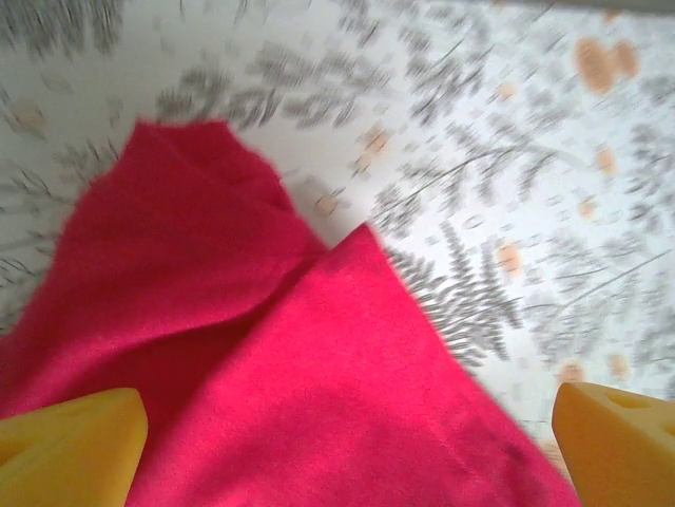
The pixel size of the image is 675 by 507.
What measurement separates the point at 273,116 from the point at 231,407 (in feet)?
0.372

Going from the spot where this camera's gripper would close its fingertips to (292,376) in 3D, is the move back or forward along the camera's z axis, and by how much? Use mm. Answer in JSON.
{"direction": "forward", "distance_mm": 55}

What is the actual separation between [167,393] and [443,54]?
205mm

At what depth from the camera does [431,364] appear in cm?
18.1

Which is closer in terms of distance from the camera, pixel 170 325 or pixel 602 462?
pixel 602 462

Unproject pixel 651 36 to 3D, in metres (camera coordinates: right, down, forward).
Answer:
(0.240, -0.168, 0.315)

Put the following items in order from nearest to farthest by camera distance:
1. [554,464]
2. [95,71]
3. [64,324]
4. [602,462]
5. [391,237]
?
1. [602,462]
2. [64,324]
3. [95,71]
4. [391,237]
5. [554,464]

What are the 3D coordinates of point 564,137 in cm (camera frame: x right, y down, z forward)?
(13.9, -7.2, 25.3)

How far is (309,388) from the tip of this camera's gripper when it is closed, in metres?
0.063

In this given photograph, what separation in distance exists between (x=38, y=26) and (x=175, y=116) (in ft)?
0.163

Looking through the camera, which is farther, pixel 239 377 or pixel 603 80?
pixel 603 80

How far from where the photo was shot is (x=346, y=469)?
0.158 meters

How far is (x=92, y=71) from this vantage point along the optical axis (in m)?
0.142

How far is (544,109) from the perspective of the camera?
24.8 centimetres

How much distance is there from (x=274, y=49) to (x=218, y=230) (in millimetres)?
87

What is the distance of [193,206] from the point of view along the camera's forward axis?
14.1cm

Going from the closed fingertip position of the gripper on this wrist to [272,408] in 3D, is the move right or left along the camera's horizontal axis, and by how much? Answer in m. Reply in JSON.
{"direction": "left", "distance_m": 0.026}

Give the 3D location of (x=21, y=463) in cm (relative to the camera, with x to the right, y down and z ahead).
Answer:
(-5.0, 3.2, 6.3)

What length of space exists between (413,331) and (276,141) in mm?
98

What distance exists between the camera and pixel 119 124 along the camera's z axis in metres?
0.144

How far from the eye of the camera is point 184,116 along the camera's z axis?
0.154 metres

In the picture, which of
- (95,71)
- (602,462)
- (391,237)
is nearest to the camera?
(602,462)

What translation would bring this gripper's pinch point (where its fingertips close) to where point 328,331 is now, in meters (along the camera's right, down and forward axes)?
(-0.007, -0.006, 0.060)

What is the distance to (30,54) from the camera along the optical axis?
13.5 centimetres

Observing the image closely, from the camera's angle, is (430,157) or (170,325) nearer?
(170,325)

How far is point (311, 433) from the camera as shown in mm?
153

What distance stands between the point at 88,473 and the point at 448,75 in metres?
0.221
